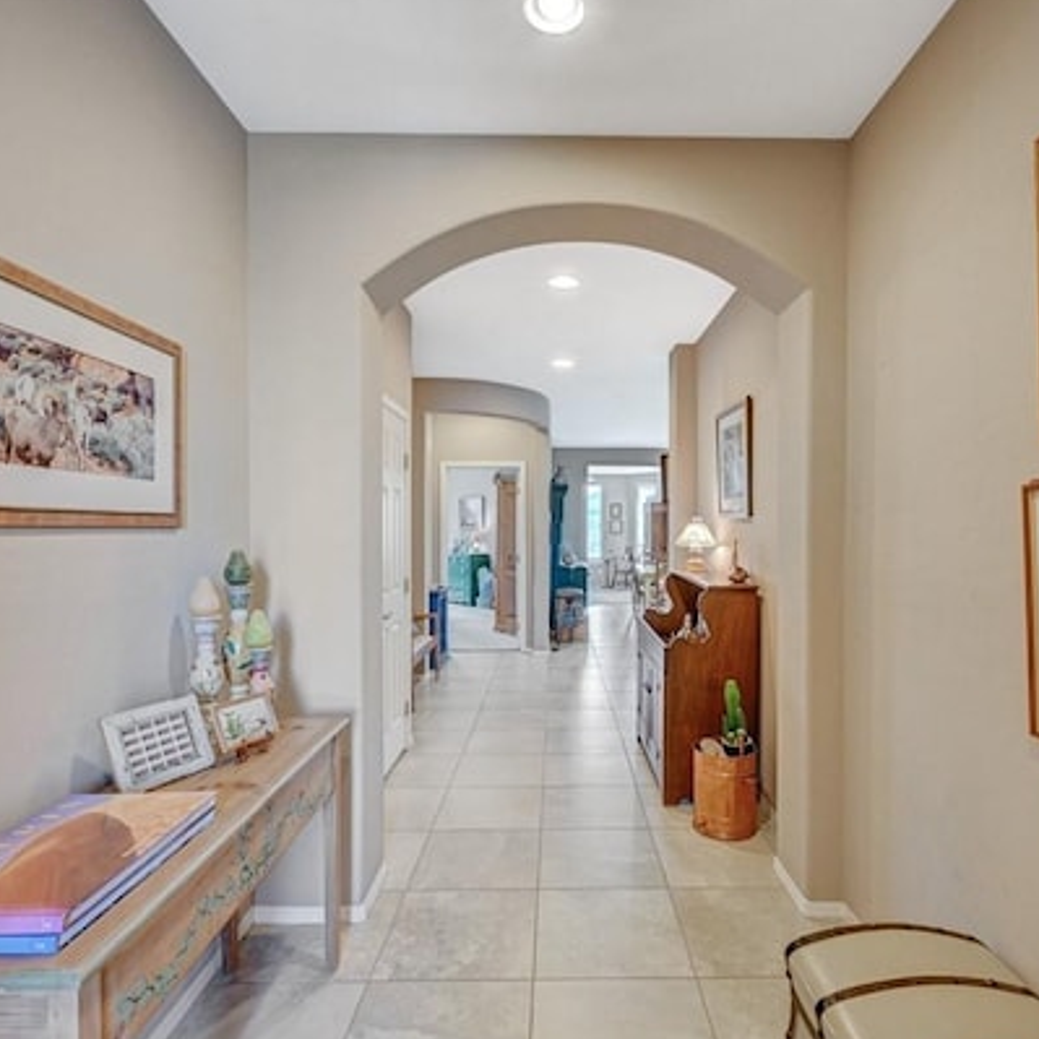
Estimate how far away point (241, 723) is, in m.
1.795
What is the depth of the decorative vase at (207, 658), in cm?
181.2
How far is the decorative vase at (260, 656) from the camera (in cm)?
193.9
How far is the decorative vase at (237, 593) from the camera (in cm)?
195.7
